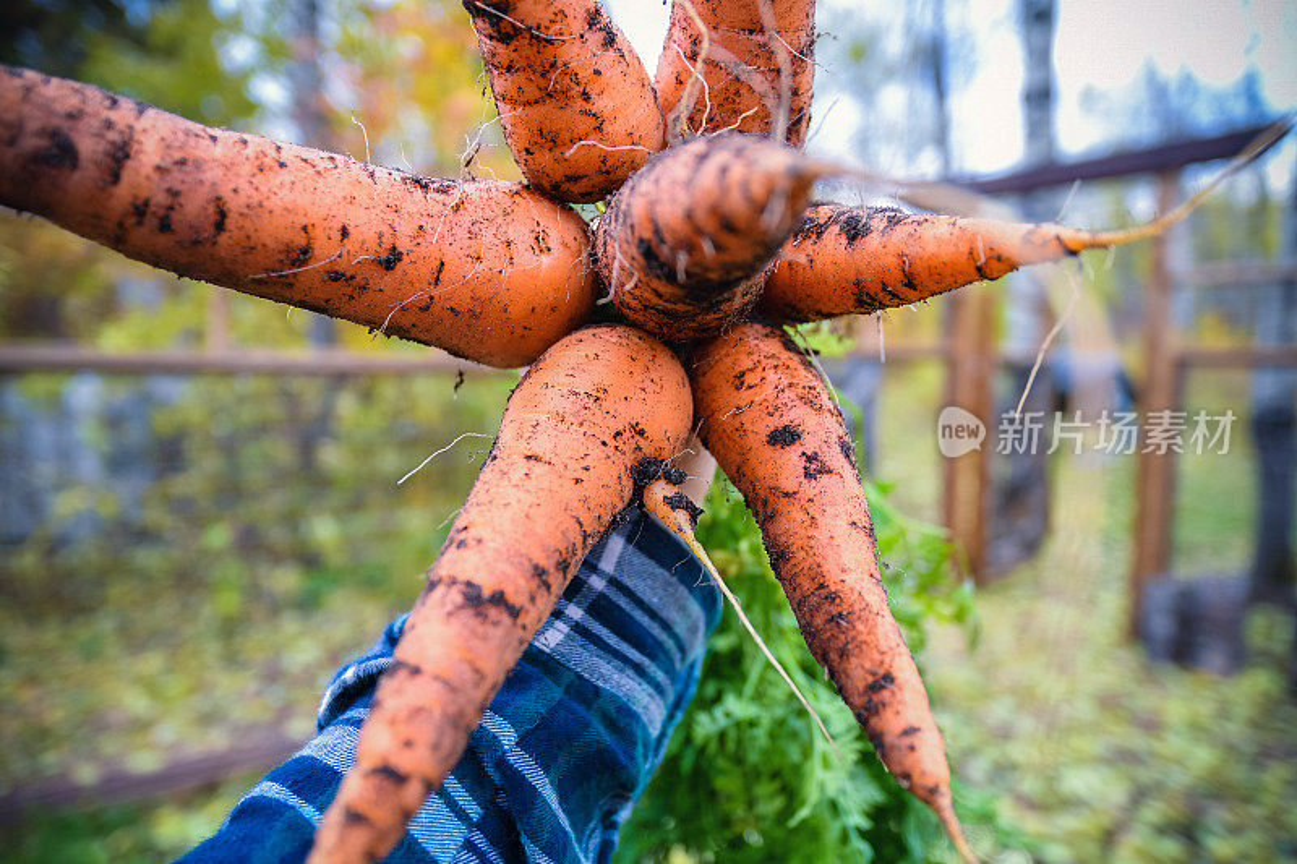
<question>What's the camera depth reading for the dirty carrot located at (505, 568)?</question>
<answer>0.176 m from the camera.</answer>
<question>What's the camera depth reading for the orange carrot located at (821, 537)?</question>
<answer>0.202 m from the camera.</answer>
<question>What's the camera depth reading for pixel (466, 205)?</question>
<answer>0.201 m from the camera.</answer>
